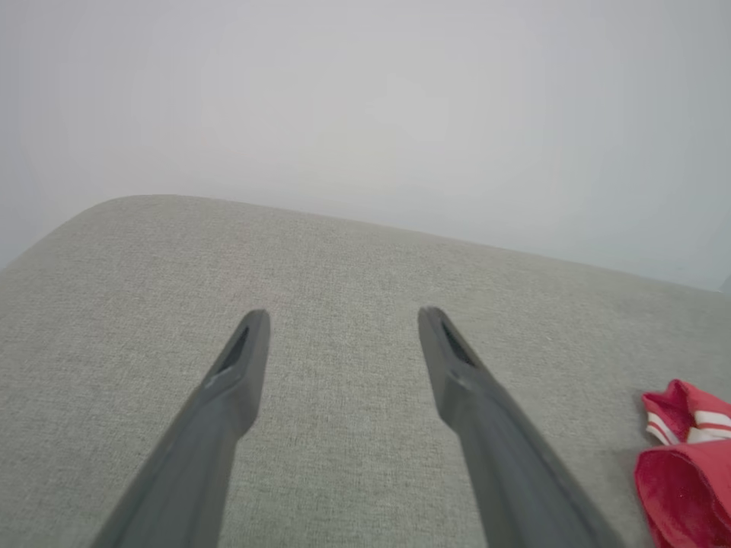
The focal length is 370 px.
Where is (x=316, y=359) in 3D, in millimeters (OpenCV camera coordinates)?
(-33, 57, 249)

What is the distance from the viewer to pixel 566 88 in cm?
50.6

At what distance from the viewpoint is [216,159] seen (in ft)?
1.788

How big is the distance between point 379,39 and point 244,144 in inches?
9.26

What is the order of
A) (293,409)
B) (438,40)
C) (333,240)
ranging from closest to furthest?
(293,409)
(333,240)
(438,40)

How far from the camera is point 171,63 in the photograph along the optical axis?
18.50 inches

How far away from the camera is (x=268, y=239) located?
36.7 centimetres

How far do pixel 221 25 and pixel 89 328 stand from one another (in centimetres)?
40.9

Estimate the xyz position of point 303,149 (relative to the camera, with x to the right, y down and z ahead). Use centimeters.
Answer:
(-9.3, -18.4, 54.2)

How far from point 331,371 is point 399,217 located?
1.332 feet

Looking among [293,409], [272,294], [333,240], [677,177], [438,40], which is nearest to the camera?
[293,409]

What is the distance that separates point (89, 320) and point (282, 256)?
157 millimetres

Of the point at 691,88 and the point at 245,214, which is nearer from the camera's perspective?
the point at 245,214

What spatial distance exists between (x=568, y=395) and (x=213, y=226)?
0.346 meters

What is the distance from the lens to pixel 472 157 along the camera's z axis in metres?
0.559

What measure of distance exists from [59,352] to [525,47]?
0.582m

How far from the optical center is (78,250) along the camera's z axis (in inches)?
12.49

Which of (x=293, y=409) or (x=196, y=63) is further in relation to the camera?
(x=196, y=63)

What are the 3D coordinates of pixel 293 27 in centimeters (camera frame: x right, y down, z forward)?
(-9.1, -31.2, 45.3)

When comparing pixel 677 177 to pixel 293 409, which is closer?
pixel 293 409

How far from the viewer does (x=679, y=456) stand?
7.84 inches

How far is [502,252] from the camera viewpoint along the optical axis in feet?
1.389

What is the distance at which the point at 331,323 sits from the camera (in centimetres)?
27.8
